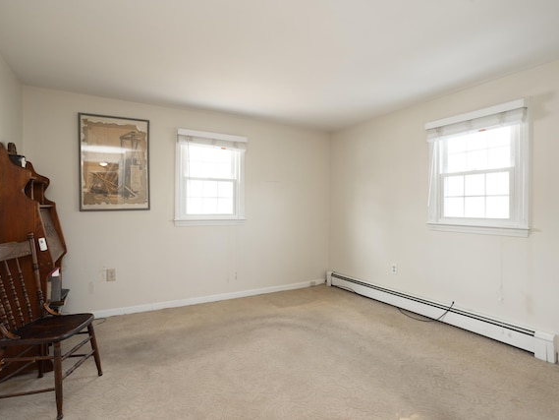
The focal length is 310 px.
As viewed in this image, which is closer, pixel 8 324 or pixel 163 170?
pixel 8 324

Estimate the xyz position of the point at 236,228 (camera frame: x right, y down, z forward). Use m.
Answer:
(-0.58, 0.25, 4.13)

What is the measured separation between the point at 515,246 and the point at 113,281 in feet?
13.2

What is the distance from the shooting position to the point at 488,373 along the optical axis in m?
2.28

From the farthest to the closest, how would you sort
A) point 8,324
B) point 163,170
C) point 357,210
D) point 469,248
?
1. point 357,210
2. point 163,170
3. point 469,248
4. point 8,324

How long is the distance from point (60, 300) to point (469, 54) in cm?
380

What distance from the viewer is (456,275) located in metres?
3.21

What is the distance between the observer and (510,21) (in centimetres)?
200

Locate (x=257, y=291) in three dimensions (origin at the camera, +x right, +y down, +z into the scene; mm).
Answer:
(-301, 1126, 4262)

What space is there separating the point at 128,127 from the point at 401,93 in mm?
3004

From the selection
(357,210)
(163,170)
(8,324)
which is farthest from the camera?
(357,210)

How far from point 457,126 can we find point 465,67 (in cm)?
65

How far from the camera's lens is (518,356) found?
2.54m

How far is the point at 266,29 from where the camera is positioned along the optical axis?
209 centimetres

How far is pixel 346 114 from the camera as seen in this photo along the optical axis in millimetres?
3954

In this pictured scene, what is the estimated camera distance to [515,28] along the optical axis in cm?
207

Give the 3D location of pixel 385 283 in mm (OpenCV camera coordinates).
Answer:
(1359, 945, 3977)

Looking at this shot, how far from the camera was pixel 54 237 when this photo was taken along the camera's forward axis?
9.47 ft

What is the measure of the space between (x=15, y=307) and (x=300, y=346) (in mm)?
2148

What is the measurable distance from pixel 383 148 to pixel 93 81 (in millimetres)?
3326

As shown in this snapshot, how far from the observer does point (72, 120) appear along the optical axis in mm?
3209

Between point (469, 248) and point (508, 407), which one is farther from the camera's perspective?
point (469, 248)
